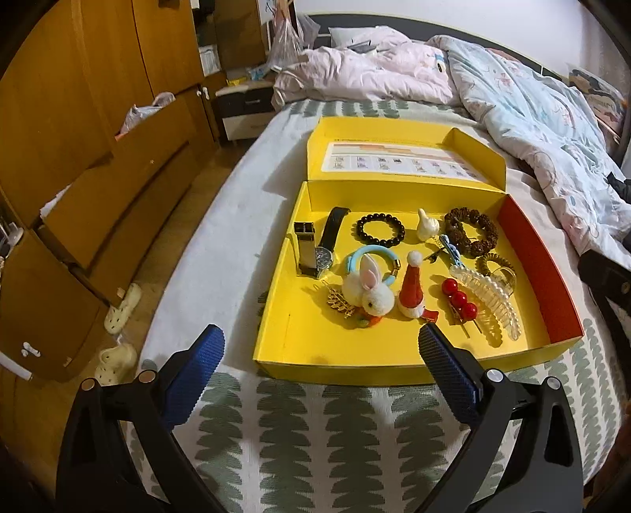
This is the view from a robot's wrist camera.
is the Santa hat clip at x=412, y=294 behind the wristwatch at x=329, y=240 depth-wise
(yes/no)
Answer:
No.
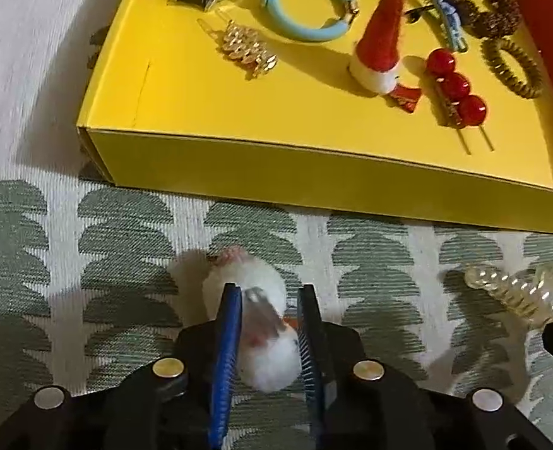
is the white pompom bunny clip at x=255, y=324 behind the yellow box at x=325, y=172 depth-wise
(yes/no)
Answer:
No.
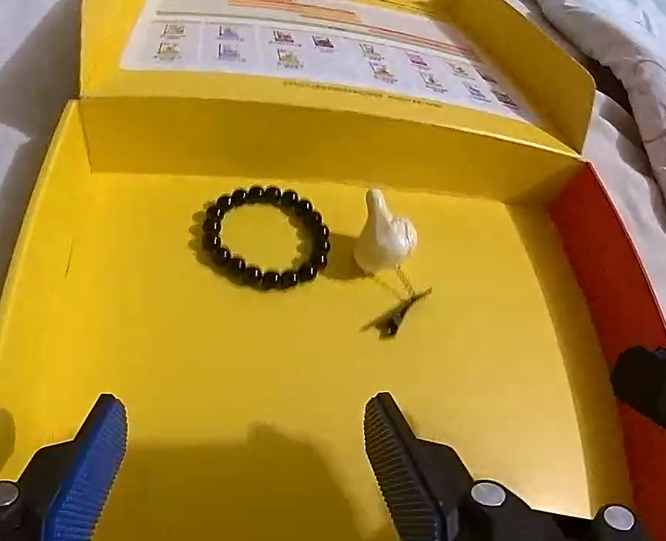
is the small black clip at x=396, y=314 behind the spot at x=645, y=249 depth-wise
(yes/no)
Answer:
No.
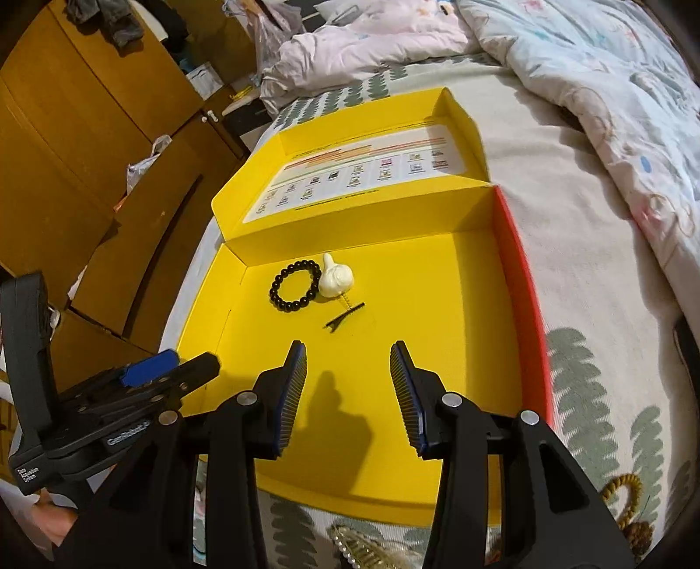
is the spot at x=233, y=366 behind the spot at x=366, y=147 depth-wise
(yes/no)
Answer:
No.
